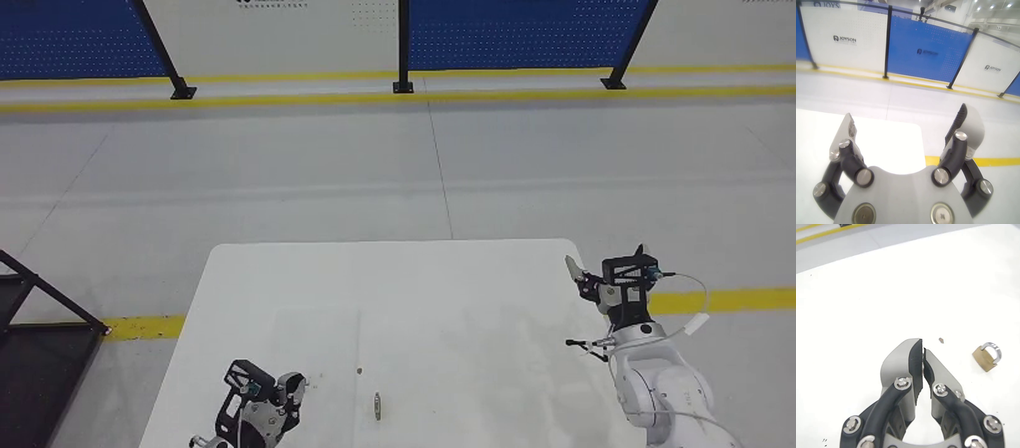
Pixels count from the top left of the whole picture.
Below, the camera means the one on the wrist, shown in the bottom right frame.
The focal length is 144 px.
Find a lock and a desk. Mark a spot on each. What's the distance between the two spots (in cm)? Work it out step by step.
Lock: pixel (984, 362), depth ~ 25.7 cm
Desk: pixel (865, 297), depth ~ 32.3 cm
Offset in the image plane ~ 28.2 cm
Depth offset = 32.3 - 25.7 = 6.6 cm
Distance = sqrt(offset in the image plane**2 + depth offset**2) = sqrt(28.2**2 + 6.6**2) = 29.0 cm
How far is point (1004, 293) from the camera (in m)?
0.367
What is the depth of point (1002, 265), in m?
0.417
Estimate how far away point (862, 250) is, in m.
1.313
